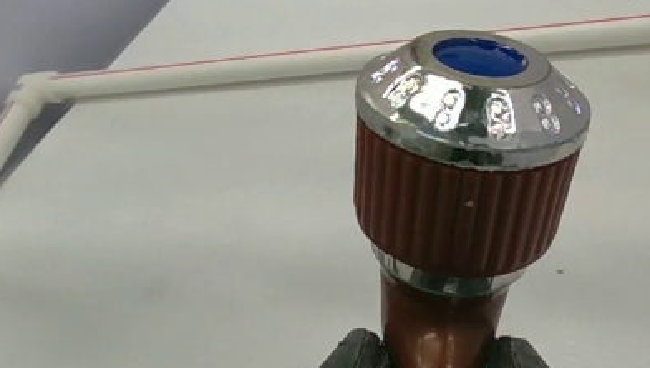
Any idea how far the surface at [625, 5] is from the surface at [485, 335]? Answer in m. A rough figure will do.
Estimated: 0.59 m.
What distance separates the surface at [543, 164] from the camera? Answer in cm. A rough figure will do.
The surface at [543, 164] sits about 10 cm away.
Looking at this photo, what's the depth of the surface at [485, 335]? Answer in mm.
124 mm from the camera.
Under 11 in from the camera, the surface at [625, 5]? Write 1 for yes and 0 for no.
0
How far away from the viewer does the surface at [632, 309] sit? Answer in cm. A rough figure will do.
Looks like 44 cm.
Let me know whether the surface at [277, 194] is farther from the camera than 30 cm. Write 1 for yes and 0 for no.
1
